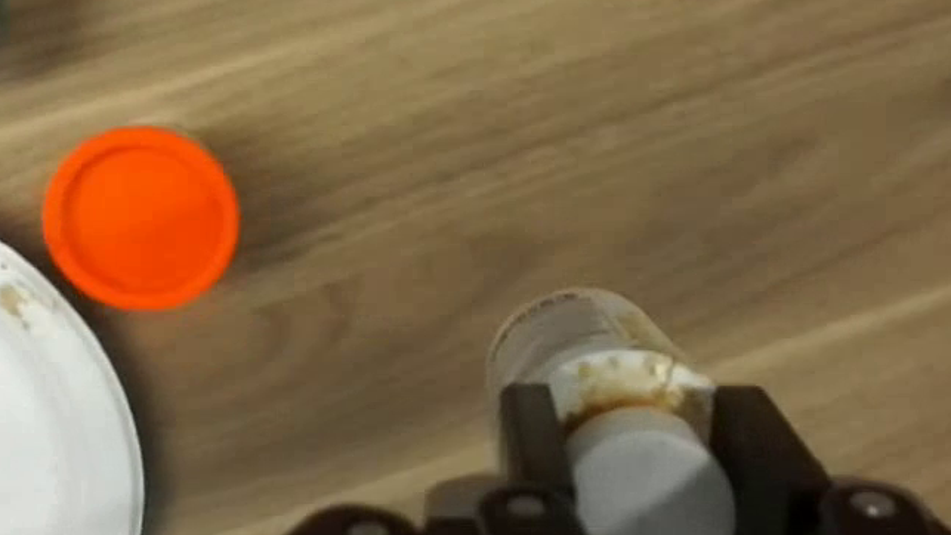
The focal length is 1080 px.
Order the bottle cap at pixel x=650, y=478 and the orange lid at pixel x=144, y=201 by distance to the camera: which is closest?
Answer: bottle cap
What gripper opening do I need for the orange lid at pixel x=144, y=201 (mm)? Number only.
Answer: 51
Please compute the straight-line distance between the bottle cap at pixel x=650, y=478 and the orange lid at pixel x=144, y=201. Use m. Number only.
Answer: 0.186
